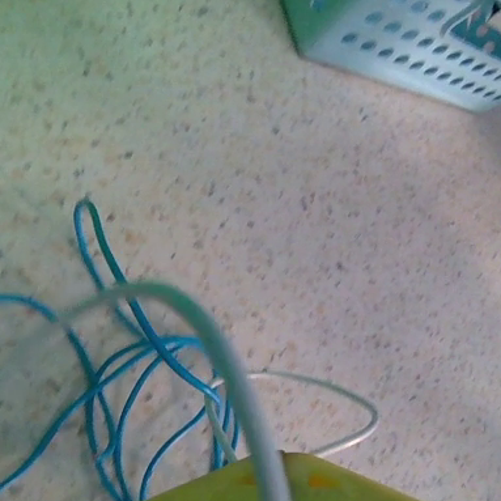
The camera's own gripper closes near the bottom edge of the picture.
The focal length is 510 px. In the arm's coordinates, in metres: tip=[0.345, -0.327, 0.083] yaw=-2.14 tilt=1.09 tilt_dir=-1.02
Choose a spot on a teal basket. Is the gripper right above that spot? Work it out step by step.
Teal basket: at (429, 39)
Going straight down, the gripper lands at: (132, 500)
Gap right in the picture ~ 0.108 m
Gap up in the picture ~ 0.222 m
Picture right, in the arm's axes = (cos(yaw), sin(yaw)) = (cos(-2.14), sin(-2.14)) = (-0.539, -0.842)
Picture up, in the arm's axes = (-sin(yaw), cos(yaw)) = (0.842, -0.539)
Move = gap right * picture right + gap up * picture up = 0.108 * (-0.539, -0.842) + 0.222 * (0.842, -0.539) = (0.129, -0.211) m
Goal = tip + move = (0.345, -0.327) + (0.129, -0.211) = (0.474, -0.538) m
Length of the move = sqrt(0.129**2 + (-0.211)**2) = 0.247 m
Lined up (within 0.02 m)? 0.247 >= 0.02, so no
